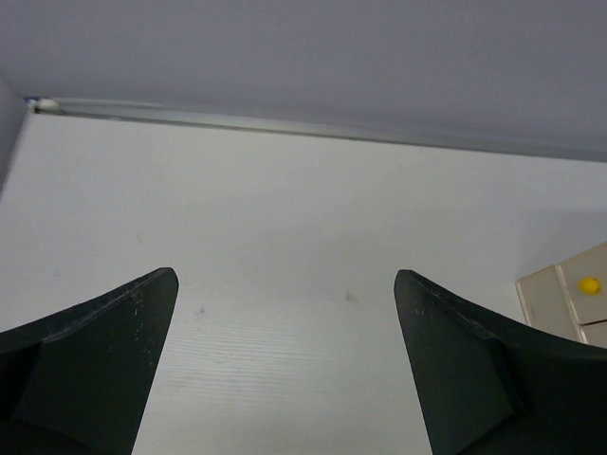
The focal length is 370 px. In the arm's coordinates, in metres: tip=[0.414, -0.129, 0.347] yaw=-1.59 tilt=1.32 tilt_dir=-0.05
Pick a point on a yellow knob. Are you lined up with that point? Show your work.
Yellow knob: pixel (589, 284)
Going straight down, the gripper lands at: (260, 361)
Gap right in the image ≈ 0.352 m
Gap up in the image ≈ 0.073 m
Image right, in the arm's axes = (cos(yaw), sin(yaw)) = (cos(-1.59), sin(-1.59)) = (-0.019, -1.000)
Image up, in the arm's axes = (-sin(yaw), cos(yaw)) = (1.000, -0.019)
Move = gap right · image right + gap up · image up = 0.352 · (-0.019, -1.000) + 0.073 · (1.000, -0.019) = (0.066, -0.353) m
Goal = tip + move = (0.414, -0.129) + (0.066, -0.353) = (0.480, -0.482) m
Distance to move = √(0.066² + (-0.353)²) = 0.359 m
Lined up (within 0.02 m)? 0.359 ≥ 0.02, so no
